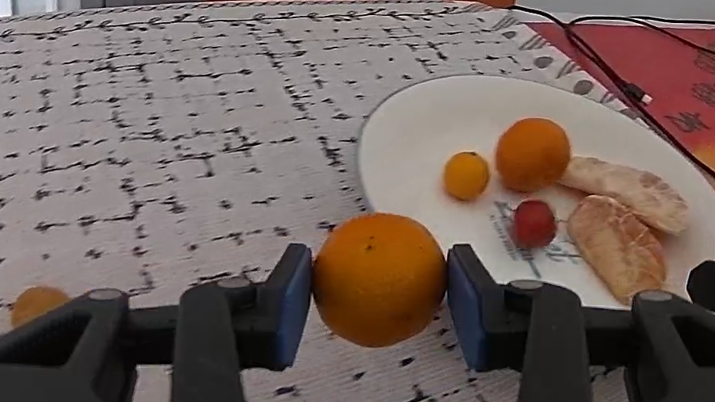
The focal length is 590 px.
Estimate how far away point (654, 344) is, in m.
0.078
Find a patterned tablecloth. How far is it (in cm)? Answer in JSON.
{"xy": [72, 128], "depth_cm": 29.5}
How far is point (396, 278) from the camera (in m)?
0.137
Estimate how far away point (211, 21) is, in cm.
44.0
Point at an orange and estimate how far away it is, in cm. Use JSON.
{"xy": [379, 279], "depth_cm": 13.7}
